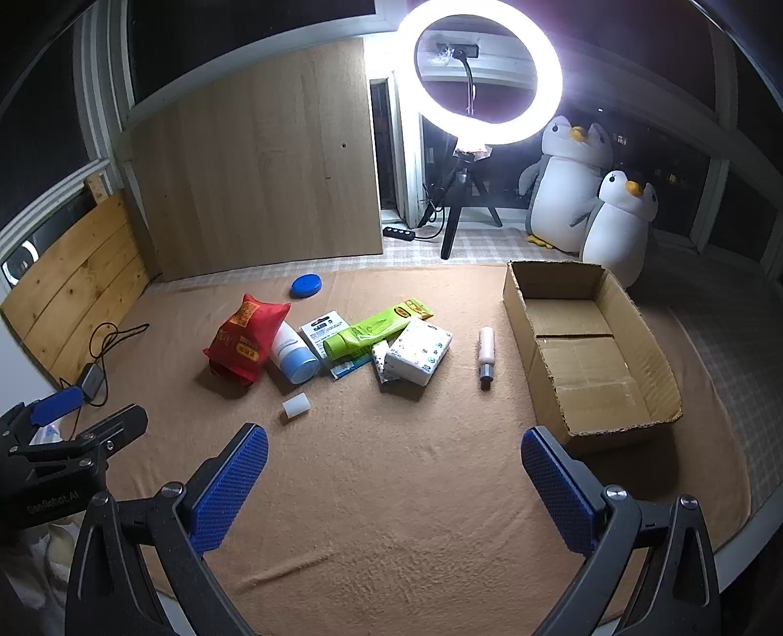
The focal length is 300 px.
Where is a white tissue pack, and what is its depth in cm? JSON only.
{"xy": [414, 356], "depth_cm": 32.8}
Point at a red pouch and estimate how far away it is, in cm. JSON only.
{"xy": [240, 347], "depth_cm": 33.9}
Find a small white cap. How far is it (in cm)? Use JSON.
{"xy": [297, 405], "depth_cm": 32.1}
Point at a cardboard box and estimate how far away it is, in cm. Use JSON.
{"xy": [602, 385], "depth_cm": 30.2}
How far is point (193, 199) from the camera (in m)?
0.477
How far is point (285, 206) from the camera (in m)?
0.492
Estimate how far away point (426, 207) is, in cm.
57.6
